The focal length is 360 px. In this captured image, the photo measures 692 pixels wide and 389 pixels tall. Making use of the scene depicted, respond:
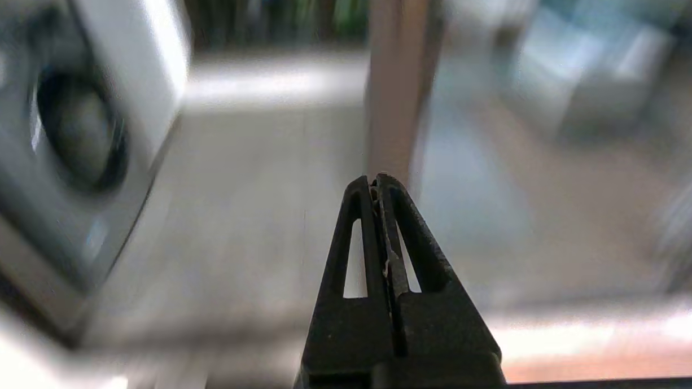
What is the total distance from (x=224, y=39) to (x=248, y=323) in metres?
1.712

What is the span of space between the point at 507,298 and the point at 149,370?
3.961 ft

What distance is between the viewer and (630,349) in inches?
42.60

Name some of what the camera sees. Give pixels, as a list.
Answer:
- door stile (398, 76)

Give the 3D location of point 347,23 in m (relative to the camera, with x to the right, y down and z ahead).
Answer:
(0.007, -1.023, 2.179)

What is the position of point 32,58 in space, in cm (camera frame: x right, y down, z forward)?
(-88.1, -38.1, 101.4)

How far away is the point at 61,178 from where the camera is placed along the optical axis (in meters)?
1.112

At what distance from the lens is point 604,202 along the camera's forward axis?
1.607 m

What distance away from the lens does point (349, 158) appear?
6.117 ft

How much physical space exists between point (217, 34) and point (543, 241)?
2.058 meters

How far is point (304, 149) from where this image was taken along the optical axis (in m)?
1.922

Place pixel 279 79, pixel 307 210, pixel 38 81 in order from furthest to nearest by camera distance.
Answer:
pixel 279 79, pixel 307 210, pixel 38 81

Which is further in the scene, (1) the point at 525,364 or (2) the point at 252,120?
(2) the point at 252,120

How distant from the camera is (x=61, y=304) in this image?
1.138 m

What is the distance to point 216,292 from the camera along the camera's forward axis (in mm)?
1333

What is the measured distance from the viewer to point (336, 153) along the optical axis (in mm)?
1901

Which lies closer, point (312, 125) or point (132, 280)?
point (132, 280)

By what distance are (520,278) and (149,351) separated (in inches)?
51.43
